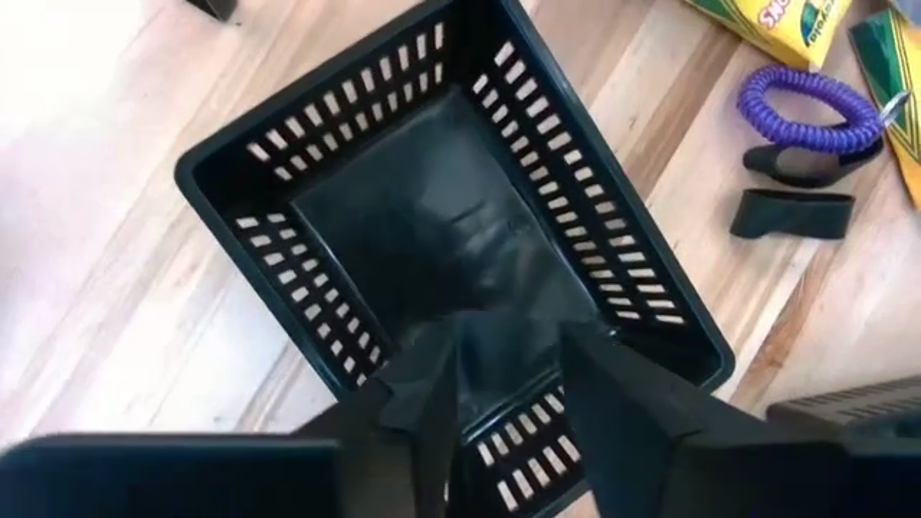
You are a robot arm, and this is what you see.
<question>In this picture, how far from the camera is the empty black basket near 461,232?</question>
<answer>20 cm.</answer>
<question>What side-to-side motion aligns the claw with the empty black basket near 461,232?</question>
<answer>Left 1 cm.</answer>
